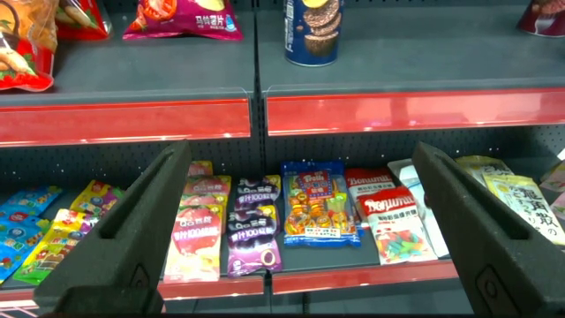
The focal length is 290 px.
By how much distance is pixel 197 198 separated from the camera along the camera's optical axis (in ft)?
2.205

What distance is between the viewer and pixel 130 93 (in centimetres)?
29.4

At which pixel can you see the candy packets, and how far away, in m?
[308,203], 0.661 m

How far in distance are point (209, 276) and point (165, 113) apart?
1.297 ft

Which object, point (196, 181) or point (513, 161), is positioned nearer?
point (196, 181)

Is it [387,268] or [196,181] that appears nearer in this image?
[387,268]

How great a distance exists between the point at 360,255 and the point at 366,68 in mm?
415

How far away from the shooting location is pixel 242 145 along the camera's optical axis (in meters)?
0.731

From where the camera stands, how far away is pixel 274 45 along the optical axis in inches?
15.64

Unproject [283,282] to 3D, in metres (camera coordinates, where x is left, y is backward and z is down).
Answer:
(-0.003, -0.588, 0.243)

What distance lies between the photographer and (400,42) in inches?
16.01

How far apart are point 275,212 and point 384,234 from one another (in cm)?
24.6

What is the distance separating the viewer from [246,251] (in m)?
0.595

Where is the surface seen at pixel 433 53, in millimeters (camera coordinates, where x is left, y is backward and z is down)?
(-202, -380, -148)

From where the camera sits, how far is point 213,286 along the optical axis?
57.9 centimetres

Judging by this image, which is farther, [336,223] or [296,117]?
[336,223]

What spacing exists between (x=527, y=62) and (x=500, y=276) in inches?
16.31

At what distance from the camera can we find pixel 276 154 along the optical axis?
757 millimetres
